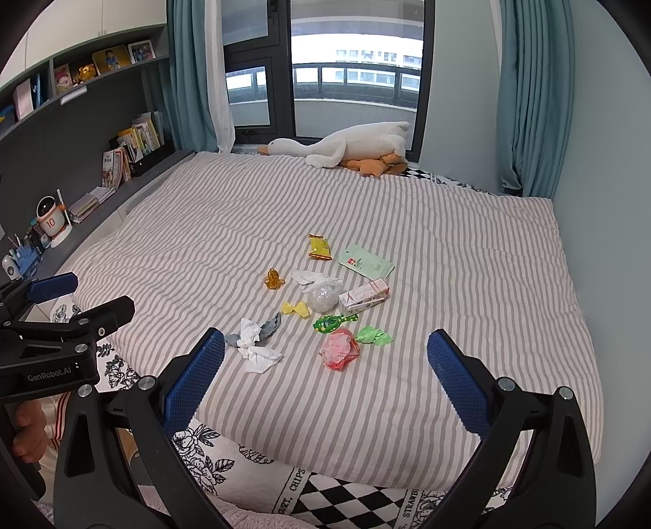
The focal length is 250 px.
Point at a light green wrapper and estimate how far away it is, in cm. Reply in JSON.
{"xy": [374, 336], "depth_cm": 52.3}
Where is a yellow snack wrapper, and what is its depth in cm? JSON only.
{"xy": [318, 247], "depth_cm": 70.2}
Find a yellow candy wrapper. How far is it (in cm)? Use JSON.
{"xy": [296, 308], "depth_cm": 59.0}
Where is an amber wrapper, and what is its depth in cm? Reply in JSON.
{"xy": [274, 279], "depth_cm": 63.0}
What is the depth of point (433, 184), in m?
0.940
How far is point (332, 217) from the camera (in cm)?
83.7
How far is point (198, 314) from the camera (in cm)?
55.9
